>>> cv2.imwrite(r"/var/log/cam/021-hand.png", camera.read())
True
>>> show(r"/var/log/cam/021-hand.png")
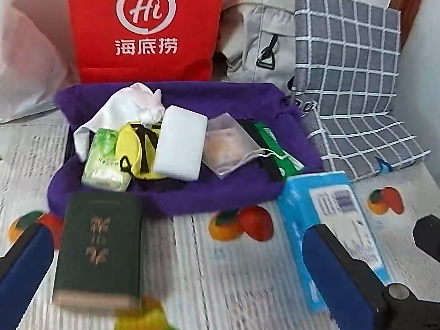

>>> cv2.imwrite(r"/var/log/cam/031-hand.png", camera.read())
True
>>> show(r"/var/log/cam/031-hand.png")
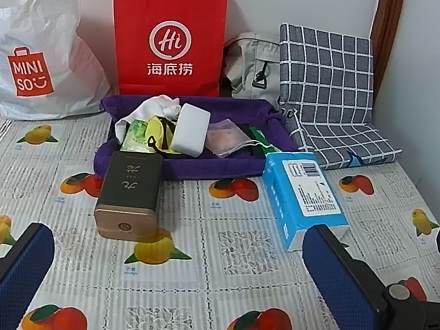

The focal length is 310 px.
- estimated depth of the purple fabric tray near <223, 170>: 20 inches.
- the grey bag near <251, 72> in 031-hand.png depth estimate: 27 inches.
